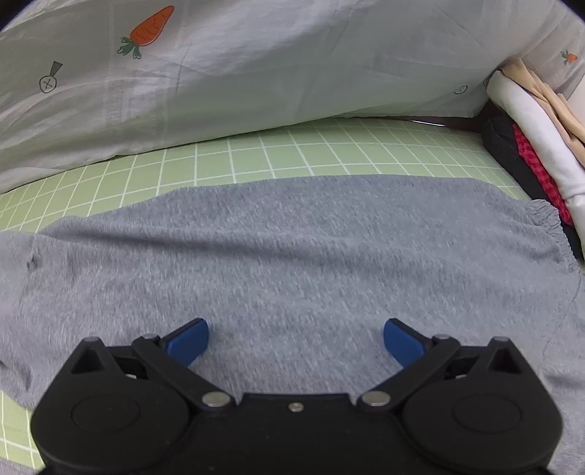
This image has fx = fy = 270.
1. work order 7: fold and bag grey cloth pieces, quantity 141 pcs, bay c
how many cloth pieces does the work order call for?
the work order calls for 141 pcs.
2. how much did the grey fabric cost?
i can't tell the price of the grey fabric from a photo.
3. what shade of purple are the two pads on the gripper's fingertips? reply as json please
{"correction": "the fingertip pads aren't purple", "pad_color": "blue"}
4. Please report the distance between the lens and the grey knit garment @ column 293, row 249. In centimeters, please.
19 centimetres
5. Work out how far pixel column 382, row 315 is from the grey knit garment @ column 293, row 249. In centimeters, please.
7 centimetres
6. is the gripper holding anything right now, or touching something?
nothing held that i can see
